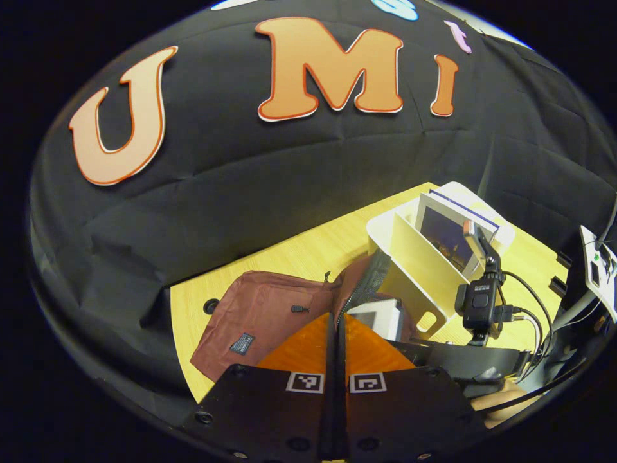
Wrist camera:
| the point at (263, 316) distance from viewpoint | 0.376 m. |
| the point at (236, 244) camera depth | 0.542 m. |
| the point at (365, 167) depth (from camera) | 0.563 m. |
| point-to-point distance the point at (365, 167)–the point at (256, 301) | 0.499 m. |
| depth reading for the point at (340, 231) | 0.645 m. |
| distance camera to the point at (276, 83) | 0.296 m. |
